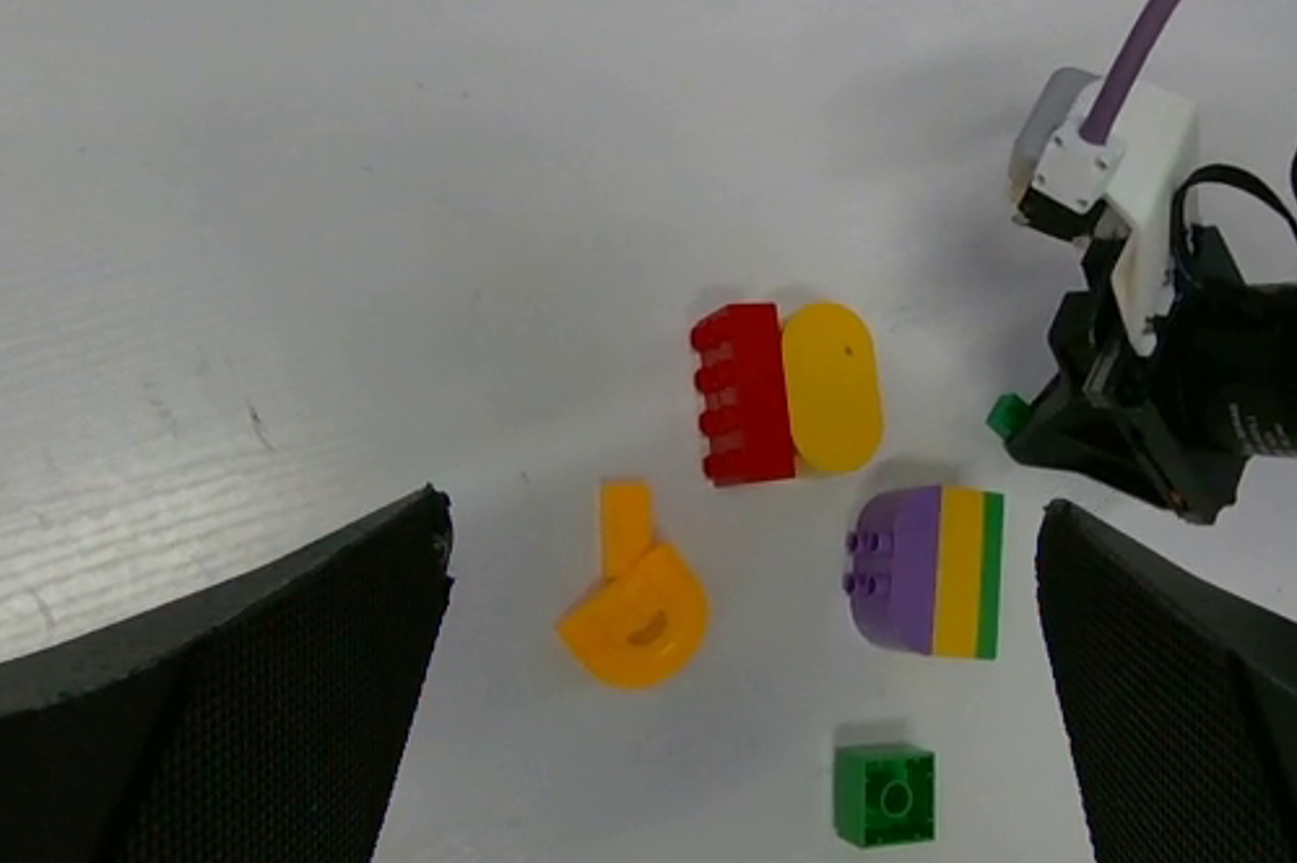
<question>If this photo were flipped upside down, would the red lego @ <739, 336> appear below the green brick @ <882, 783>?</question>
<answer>yes</answer>
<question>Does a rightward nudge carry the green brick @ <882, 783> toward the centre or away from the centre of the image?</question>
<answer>away from the centre</answer>
